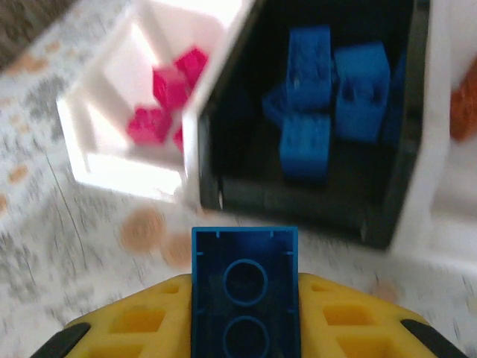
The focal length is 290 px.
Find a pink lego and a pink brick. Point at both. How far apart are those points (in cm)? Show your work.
Pink lego: pixel (192, 63), depth ≈ 29.0 cm
Pink brick: pixel (169, 81), depth ≈ 26.6 cm
Gap in the image plane ≈ 3.2 cm
Depth gap = 29.0 - 26.6 = 2.4 cm
Distance = sqrt(gap in the image plane^2 + depth gap^2) = sqrt(3.2^2 + 2.4^2) = 4.0 cm
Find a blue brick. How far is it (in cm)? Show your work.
Pixel: (246, 309)
Edges: (192, 292), (297, 292)
Size in pixels = 297 - 192 = 105 px
Real size ≈ 3.0 cm
Distance = focal length * real size / size in pixels = 290 * 3.0 / 105 = 8.3 cm
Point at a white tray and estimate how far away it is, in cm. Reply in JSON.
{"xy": [153, 31], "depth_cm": 28.2}
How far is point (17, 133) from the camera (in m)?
0.341
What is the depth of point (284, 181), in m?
0.225
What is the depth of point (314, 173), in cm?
20.6
